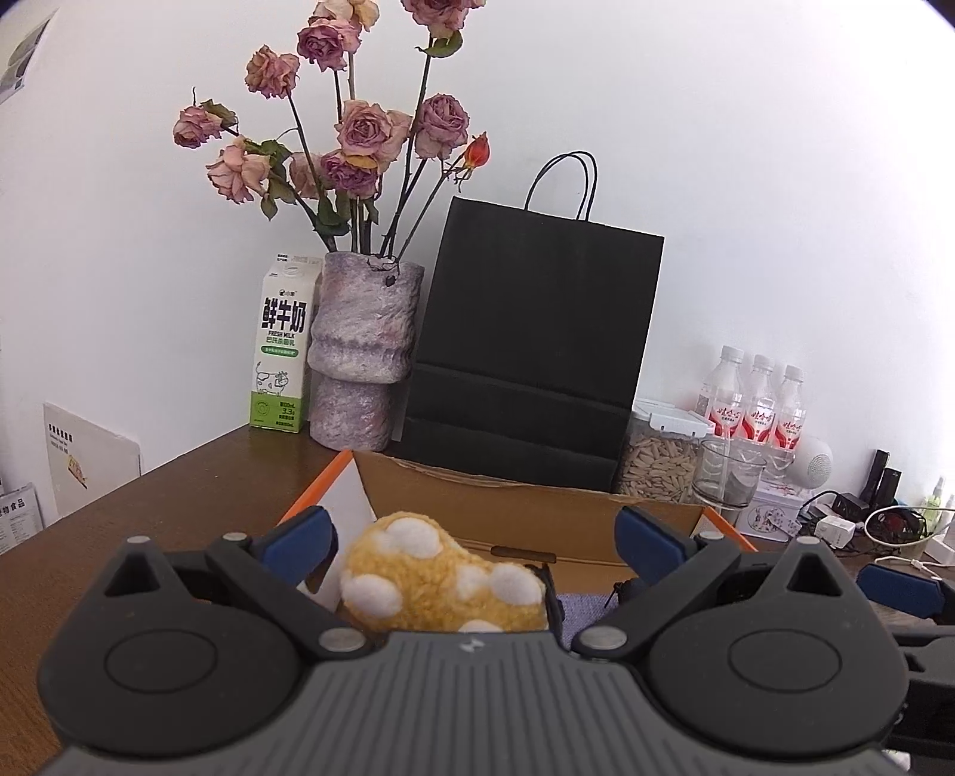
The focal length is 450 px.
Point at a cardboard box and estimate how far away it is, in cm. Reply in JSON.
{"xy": [502, 521], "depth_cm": 36.8}
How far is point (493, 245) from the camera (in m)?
0.483
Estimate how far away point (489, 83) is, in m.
0.528
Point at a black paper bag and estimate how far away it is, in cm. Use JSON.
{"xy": [532, 341], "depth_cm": 49.0}
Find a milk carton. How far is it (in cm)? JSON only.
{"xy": [290, 286], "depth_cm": 51.9}
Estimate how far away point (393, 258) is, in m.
0.487
